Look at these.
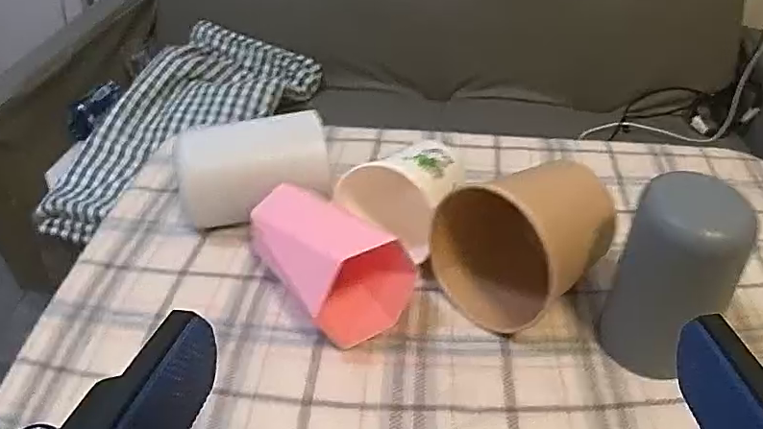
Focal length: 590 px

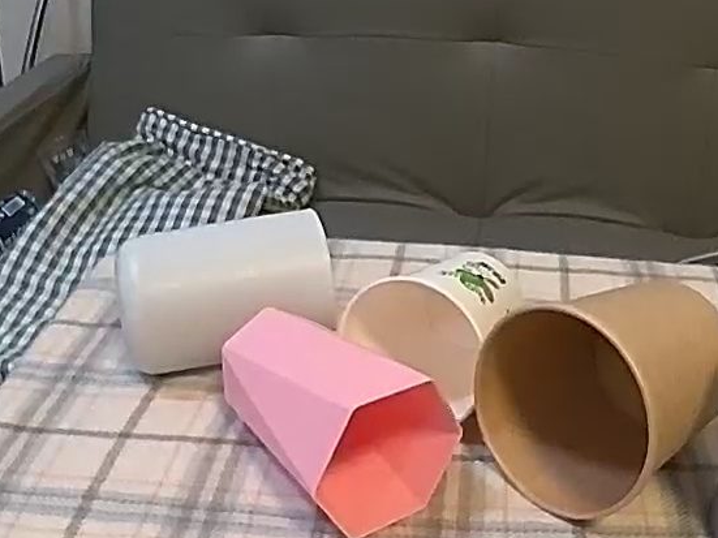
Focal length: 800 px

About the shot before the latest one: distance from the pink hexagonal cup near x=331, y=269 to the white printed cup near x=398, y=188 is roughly 3 inches
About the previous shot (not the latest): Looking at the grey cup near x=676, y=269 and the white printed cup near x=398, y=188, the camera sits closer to the grey cup.
